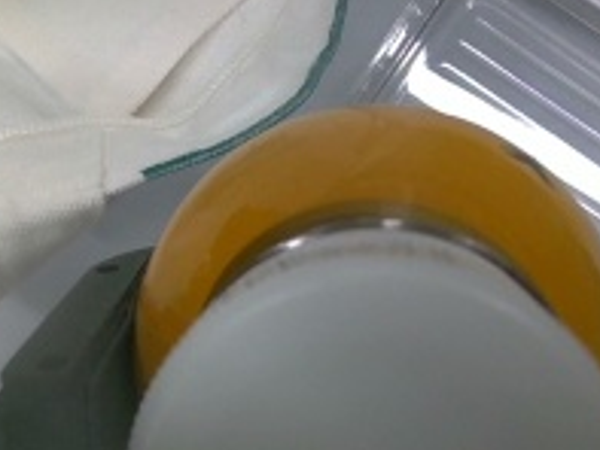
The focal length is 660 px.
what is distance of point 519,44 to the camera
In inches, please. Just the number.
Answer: 9.5
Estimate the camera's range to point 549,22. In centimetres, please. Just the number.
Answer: 24.1
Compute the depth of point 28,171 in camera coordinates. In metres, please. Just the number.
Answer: 0.137
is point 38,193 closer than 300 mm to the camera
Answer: yes
